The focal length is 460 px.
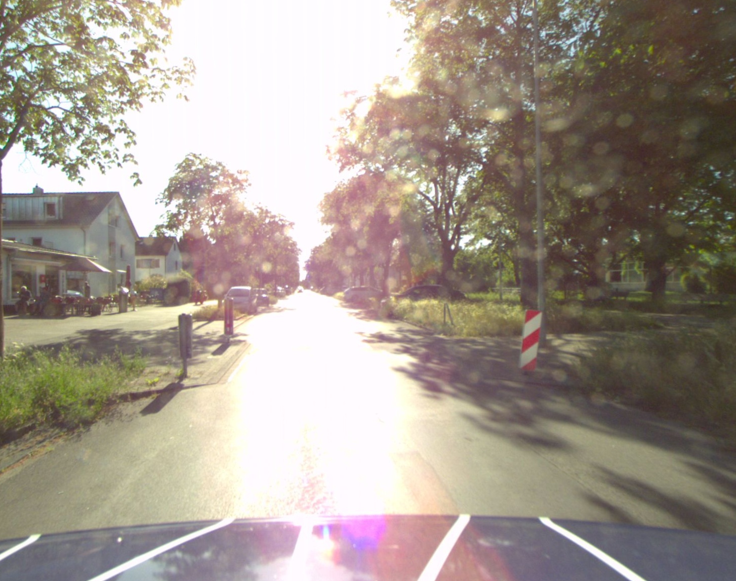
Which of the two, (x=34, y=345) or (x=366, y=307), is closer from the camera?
(x=34, y=345)

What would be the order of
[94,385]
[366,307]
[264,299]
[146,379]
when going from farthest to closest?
[264,299] > [366,307] > [146,379] > [94,385]

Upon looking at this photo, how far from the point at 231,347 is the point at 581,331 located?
32.0 ft

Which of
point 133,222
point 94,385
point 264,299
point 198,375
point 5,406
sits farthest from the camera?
point 133,222

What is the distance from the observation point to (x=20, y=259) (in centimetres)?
2117

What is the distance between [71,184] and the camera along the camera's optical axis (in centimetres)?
863

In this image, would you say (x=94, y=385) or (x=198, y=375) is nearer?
(x=94, y=385)

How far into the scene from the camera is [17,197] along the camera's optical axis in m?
32.9

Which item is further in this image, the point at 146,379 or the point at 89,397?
the point at 146,379

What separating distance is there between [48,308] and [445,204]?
20.2 m

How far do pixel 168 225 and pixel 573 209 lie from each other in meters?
19.3

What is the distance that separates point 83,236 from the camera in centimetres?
3351

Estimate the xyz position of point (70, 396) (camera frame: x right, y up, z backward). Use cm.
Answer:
(-413, -147, -584)

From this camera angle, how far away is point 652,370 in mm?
7049

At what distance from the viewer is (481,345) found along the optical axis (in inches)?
484

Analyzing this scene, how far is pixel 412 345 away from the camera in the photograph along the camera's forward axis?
12.9m

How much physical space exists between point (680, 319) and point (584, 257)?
9577mm

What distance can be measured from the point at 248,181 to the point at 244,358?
514 inches

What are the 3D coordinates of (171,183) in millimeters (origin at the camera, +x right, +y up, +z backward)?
(-9831, 5324, -21524)

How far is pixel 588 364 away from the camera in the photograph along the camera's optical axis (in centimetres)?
808

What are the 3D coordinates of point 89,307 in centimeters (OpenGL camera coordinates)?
(-1390, -83, -2112)

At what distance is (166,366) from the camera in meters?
8.94

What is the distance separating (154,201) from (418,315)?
1331 centimetres
